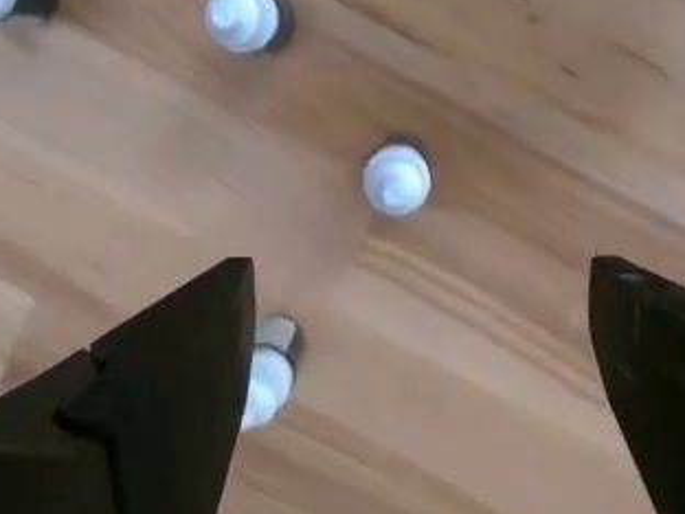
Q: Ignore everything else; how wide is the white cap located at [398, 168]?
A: Approximately 1.8 centimetres.
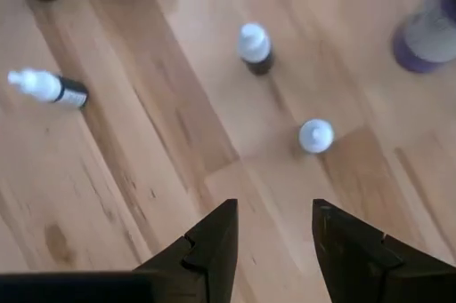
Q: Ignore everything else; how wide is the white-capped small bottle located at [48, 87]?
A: Approximately 1.8 centimetres.
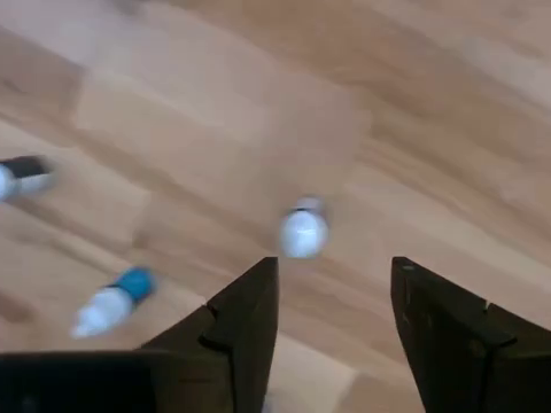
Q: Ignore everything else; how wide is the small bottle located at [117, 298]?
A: Approximately 1.9 centimetres.
